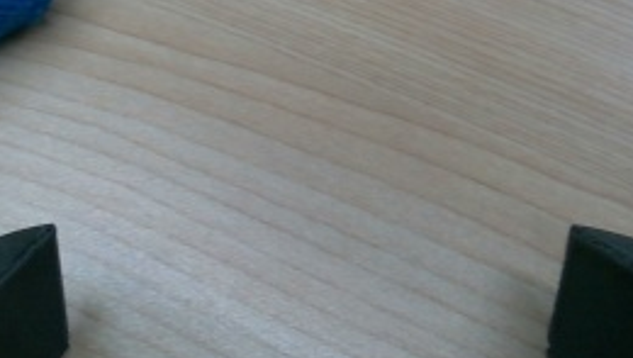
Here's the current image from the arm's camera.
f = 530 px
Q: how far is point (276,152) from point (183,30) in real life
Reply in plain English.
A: Measured in 3D, the distance from point (183,30) to point (276,152) is 4.3 cm.
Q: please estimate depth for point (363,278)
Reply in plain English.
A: Looking through the camera, point (363,278) is about 10.5 cm away.
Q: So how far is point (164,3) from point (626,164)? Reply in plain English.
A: Measured in 3D, the distance from point (164,3) to point (626,164) is 11.7 cm.
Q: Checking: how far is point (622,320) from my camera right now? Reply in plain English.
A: The distance between the lens and point (622,320) is 7.5 cm.
